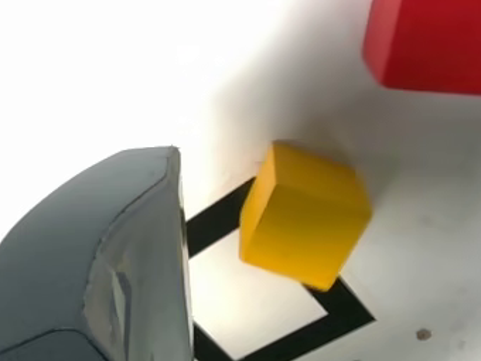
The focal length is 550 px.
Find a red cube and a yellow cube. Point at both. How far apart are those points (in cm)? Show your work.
Red cube: at (449, 16), depth ≈ 17.3 cm
Yellow cube: at (307, 211), depth ≈ 21.4 cm
Gap in the image plane ≈ 7.1 cm
Depth gap = 21.4 - 17.3 = 4.1 cm
Distance = sqrt(gap in the image plane^2 + depth gap^2) = sqrt(7.1^2 + 4.1^2) = 8.2 cm
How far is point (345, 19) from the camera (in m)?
0.214
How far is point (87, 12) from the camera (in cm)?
22.4
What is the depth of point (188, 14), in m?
0.220
